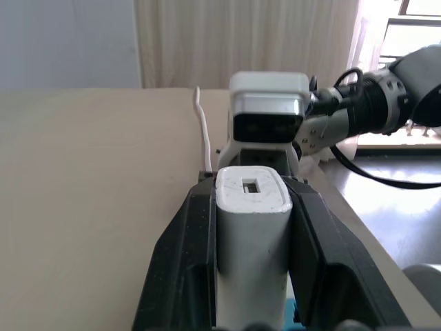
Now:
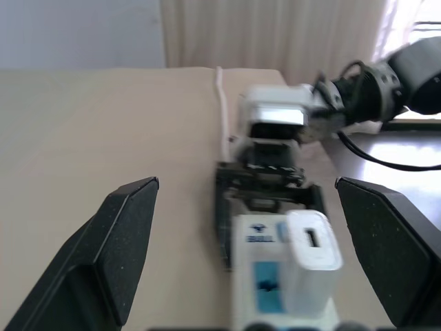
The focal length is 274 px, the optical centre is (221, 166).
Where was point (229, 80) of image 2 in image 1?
[207, 100]
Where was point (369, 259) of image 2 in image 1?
on the gripper
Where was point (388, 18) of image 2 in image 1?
[355, 51]
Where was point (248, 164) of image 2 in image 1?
hidden
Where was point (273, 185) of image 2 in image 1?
hidden
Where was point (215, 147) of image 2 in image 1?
[196, 164]
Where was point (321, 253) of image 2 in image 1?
moved
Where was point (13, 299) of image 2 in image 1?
out of view
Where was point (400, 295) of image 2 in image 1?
on the gripper
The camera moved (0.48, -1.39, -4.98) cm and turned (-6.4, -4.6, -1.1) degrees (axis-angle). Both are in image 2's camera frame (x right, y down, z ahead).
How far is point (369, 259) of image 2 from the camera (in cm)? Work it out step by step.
In image 1: it moves with the camera, so can't triangulate
Depth by eye ≈ 8.2 cm
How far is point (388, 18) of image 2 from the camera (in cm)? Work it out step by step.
In image 1: (355, 51)
Lens distortion: small
With the camera's turn undone = (355, 51) rotated by (6.4, 4.6, 1.1) degrees = (395, 10)
Parallax in y = 10 - 18 = -8 px, too small to triangulate
Depth by eye ≈ 152.0 cm
